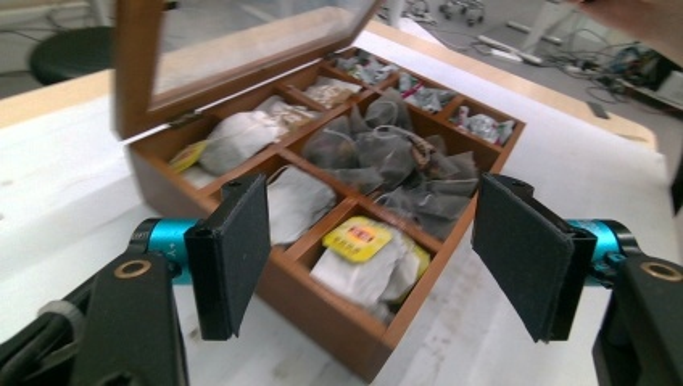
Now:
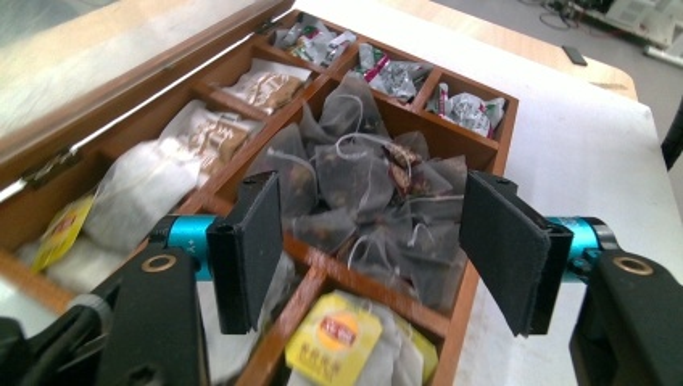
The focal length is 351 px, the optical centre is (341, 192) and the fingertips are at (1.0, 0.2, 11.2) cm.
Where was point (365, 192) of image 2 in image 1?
[390, 160]
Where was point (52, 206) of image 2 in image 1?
[186, 140]
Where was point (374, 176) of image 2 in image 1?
[399, 150]
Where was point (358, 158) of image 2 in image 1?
[389, 138]
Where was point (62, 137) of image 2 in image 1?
[193, 101]
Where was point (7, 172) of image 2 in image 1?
[159, 115]
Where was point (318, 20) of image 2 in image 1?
[370, 55]
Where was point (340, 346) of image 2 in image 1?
[361, 241]
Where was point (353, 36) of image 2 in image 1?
[397, 67]
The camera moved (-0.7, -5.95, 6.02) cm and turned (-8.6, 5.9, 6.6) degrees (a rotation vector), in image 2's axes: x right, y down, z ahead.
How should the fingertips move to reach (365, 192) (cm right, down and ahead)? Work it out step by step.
Match in image 1: (390, 160)
Lens distortion: small
Corrected for the turn = (390, 160) rotated by (8.6, -5.9, -6.6) degrees = (347, 103)
Disparity in y = 103 - 192 = -89 px
Pixels from centre = 103 - 192 = -89 px
Depth = (focal length * move down - pixels from centre * move ahead) / disparity = (351 * (-5.95) - (-89) * 6.02) / (-89) = (-2088.45 - (-535.78)) / (-89) = -1552.67 / (-89) = 17.4 cm
Right of the camera = (x - centre x) * depth / focal length = (365 - 341) * 17.4 / 351 = 1.2 cm
Down from the camera = (y - centre y) * depth / focal length = (192 - 192) * 17.4 / 351 = 0.0 cm
From the fingertips = (right, down, depth) - fingertips = (1.2, 0.0, 17.4) - (1.0, 0.2, 11.2) = (0.2, -0.2, 6.2) cm
Would the fingertips close on that exact spot? no
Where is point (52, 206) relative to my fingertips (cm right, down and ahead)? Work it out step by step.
Match in image 1: (186, 140)
Lens distortion: small
Corrected for the turn = (186, 140) rotated by (8.6, -5.9, -6.6) degrees = (126, 102)
Disparity in y = 102 - 206 = -104 px
Pixels from centre = 102 - 192 = -90 px
Depth = (focal length * move down - pixels from centre * move ahead) / disparity = (351 * (-5.95) - (-90) * 6.02) / (-104) = (-2088.45 - (-541.8)) / (-104) = -1546.65 / (-104) = 14.9 cm
Right of the camera = (x - centre x) * depth / focal length = (52 - 341) * 14.9 / 351 = -12.3 cm
Down from the camera = (y - centre y) * depth / focal length = (206 - 192) * 14.9 / 351 = 0.6 cm
From the fingertips = (right, down, depth) - fingertips = (-12.3, 0.6, 14.9) - (1.0, 0.2, 11.2) = (-13.3, 0.4, 3.7) cm
Would the fingertips close on that exact spot? no
